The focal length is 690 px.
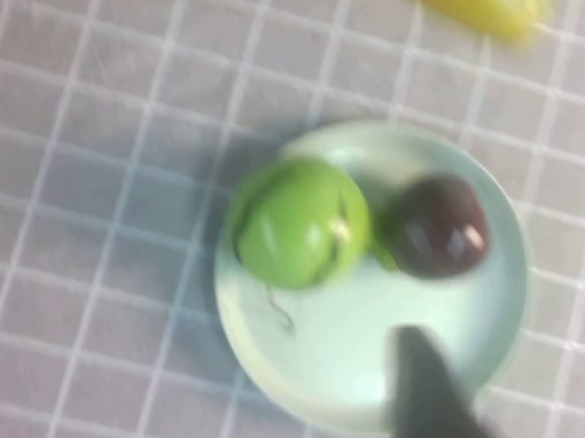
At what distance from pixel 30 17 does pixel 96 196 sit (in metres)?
0.113

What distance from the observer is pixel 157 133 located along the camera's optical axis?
40.9cm

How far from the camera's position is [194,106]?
1.356 feet

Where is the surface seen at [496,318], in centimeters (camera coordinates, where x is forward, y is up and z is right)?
(41.9, -6.0, 12.1)

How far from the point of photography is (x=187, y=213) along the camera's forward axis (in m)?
0.402

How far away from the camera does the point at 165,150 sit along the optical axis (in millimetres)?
408

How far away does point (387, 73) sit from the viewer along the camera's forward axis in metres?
0.434

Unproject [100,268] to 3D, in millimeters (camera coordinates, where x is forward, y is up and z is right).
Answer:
(386, -28, -109)

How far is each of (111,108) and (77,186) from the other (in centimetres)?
5.1

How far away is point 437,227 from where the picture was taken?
366mm

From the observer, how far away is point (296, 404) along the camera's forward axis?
1.280 ft

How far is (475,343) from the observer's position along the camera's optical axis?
1.369ft

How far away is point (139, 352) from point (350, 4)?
0.247 meters

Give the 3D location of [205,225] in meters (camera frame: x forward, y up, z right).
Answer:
(0.403, -0.004, -0.051)

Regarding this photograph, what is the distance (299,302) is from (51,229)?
148 mm

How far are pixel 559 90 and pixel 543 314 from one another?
14.2 cm

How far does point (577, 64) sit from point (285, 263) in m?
0.242

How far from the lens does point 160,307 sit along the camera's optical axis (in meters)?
0.390
